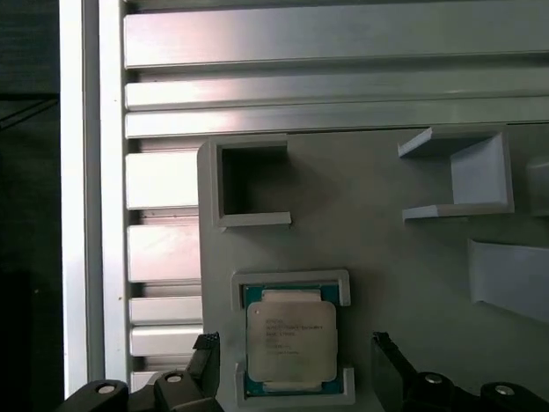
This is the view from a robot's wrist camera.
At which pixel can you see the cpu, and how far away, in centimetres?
(292, 342), 16.6 centimeters
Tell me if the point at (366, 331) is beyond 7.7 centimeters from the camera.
yes
